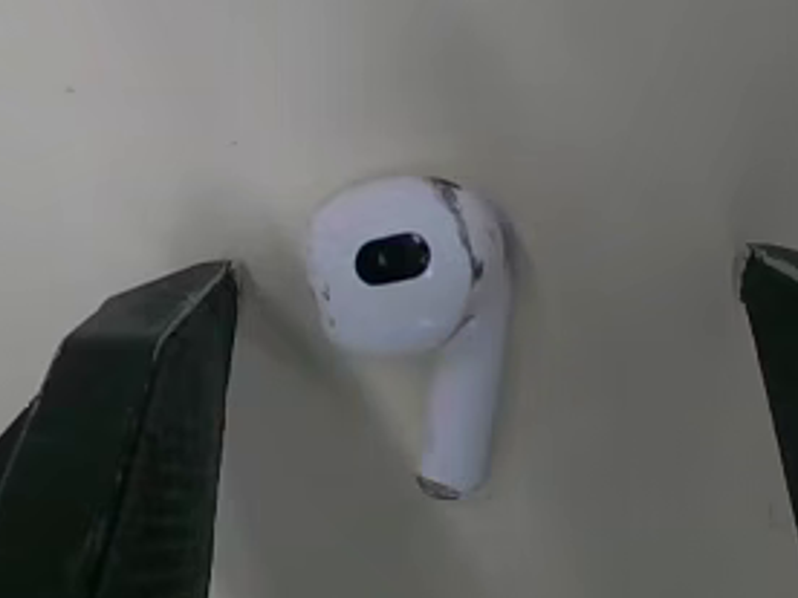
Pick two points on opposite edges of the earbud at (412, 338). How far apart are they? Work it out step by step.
True size ≈ 1.6 cm
Opposite edges: (333, 338), (504, 338)
Size in pixels = 504 - 333 = 171 px
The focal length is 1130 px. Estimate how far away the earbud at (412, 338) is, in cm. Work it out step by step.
Distance = focal length · true size / size in pixels = 1130 · 1.6 / 171 = 10.6 cm
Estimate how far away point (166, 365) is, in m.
0.080
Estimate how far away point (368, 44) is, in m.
0.103
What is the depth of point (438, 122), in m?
0.105
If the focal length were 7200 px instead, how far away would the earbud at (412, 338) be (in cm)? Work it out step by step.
Distance = focal length · true size / size in pixels = 7200 · 1.6 / 171 = 67.4 cm
